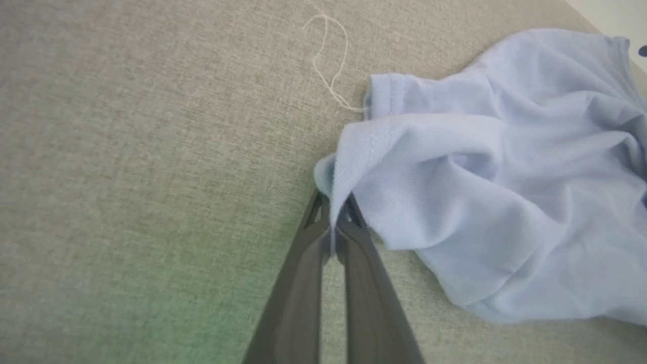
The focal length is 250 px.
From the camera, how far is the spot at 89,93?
0.093 m

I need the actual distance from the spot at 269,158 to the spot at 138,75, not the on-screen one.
0.062 m

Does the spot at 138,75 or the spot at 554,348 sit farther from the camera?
the spot at 554,348

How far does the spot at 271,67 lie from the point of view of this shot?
0.116 m

